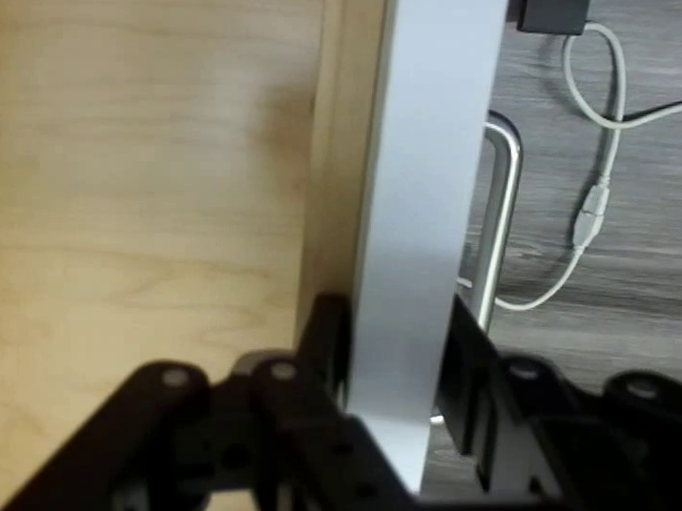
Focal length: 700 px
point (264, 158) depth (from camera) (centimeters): 24
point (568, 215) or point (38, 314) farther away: point (568, 215)
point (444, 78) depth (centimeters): 13
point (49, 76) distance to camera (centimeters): 23
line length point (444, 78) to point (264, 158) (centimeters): 12
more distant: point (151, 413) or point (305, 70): point (305, 70)
